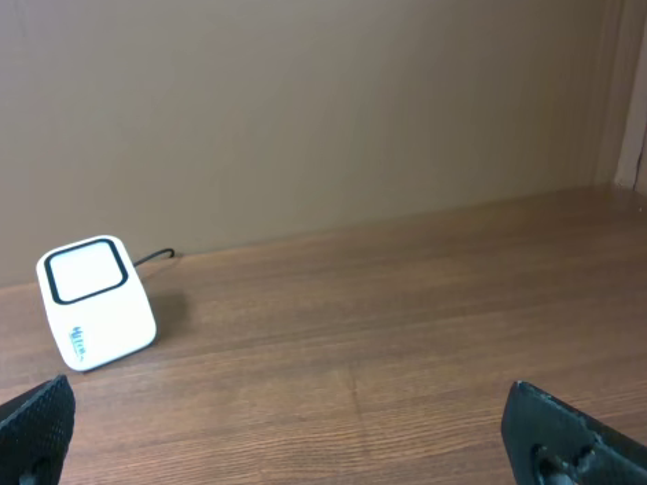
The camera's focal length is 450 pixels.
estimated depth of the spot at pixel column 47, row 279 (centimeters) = 42.6
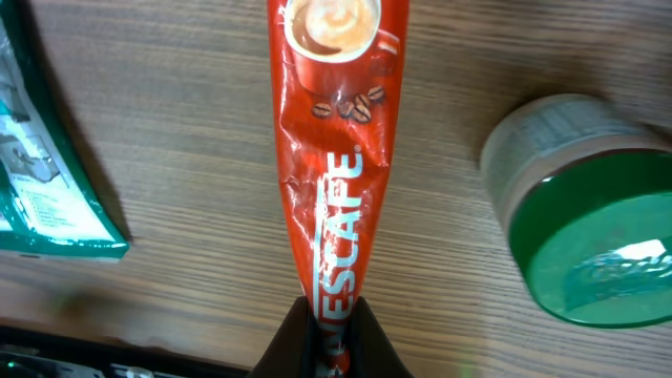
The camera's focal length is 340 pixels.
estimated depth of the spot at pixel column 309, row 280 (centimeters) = 7.6
